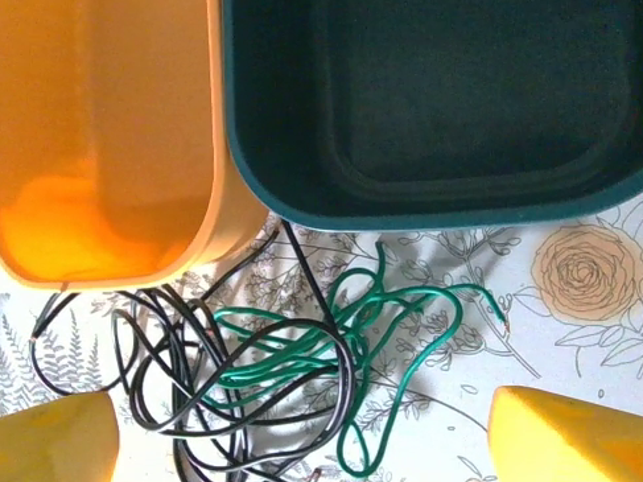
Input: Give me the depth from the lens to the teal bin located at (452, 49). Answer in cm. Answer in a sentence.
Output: The distance between the lens and the teal bin located at (452, 49) is 22.9cm.
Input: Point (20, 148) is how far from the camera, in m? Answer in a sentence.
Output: From where the picture was taken, point (20, 148) is about 0.289m away.
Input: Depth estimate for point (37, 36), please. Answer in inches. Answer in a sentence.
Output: Point (37, 36) appears at a camera distance of 11.9in.
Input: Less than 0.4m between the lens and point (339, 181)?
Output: Yes
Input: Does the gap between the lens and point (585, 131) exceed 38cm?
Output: No
